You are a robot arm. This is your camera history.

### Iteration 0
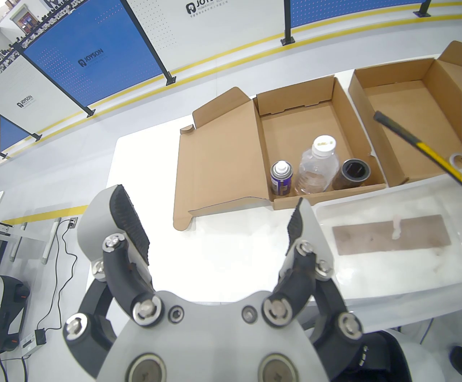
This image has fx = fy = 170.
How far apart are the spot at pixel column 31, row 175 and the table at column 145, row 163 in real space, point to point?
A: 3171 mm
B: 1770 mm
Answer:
A

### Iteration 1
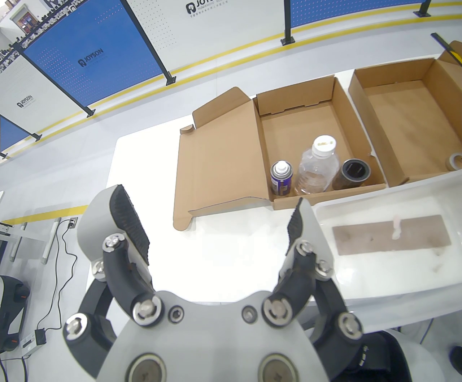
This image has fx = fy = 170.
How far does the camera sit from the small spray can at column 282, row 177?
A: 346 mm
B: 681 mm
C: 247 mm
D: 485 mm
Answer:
A
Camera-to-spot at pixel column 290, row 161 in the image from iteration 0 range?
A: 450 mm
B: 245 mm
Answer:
A
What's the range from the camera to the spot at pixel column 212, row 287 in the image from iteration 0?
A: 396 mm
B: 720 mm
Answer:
A

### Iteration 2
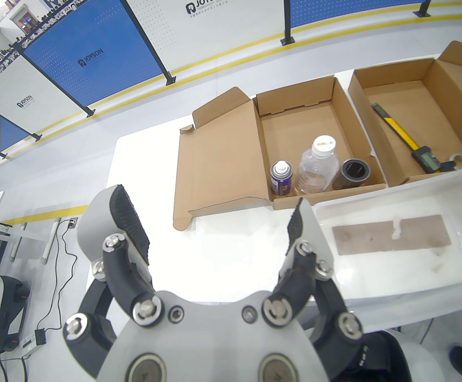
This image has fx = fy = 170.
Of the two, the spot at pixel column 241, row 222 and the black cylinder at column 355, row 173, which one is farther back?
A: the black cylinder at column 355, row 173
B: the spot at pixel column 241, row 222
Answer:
B

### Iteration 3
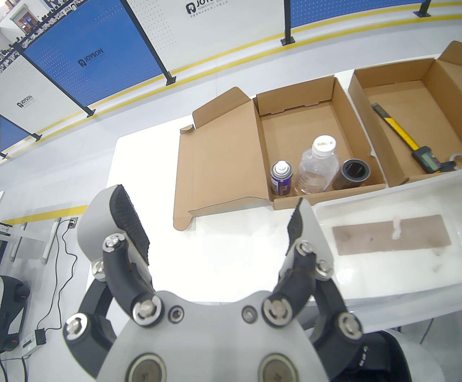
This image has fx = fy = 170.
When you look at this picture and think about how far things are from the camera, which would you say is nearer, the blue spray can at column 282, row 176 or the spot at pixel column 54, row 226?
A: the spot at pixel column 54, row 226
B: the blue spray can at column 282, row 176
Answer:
B
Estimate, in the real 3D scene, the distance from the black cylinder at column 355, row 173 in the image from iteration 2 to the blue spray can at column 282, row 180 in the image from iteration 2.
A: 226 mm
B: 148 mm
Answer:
B
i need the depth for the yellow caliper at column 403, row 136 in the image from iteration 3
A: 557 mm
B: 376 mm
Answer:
B
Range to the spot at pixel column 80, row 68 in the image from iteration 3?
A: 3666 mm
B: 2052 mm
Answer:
B
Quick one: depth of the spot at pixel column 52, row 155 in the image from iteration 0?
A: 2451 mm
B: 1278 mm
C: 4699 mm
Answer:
A
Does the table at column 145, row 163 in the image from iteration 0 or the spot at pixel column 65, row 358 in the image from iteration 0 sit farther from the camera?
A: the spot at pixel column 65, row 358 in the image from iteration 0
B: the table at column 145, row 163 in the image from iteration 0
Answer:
A
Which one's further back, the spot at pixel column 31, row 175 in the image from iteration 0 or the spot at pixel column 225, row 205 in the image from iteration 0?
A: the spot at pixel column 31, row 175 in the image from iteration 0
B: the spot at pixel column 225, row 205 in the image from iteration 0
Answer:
A
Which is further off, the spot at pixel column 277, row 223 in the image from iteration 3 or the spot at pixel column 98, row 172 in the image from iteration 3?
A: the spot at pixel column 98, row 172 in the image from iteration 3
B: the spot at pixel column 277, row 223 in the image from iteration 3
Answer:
A
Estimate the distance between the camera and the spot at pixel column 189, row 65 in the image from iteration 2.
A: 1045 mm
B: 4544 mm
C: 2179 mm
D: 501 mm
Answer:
C
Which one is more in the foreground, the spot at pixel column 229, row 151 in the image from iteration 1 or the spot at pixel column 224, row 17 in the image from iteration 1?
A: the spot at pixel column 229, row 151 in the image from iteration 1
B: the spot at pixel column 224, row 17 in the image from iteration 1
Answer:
A
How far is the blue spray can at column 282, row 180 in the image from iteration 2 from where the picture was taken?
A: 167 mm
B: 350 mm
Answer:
B
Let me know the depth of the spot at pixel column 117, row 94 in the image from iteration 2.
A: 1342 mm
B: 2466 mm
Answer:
B
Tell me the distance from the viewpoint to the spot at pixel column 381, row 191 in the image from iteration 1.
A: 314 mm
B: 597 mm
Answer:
A
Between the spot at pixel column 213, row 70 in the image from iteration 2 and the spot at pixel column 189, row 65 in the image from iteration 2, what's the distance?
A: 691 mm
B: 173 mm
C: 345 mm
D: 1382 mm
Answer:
C
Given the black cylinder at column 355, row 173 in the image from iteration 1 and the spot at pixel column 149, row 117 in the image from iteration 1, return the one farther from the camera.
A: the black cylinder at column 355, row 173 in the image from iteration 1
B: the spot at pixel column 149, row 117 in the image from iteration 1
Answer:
B
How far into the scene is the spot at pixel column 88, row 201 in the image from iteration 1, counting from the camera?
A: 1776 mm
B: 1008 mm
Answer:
A
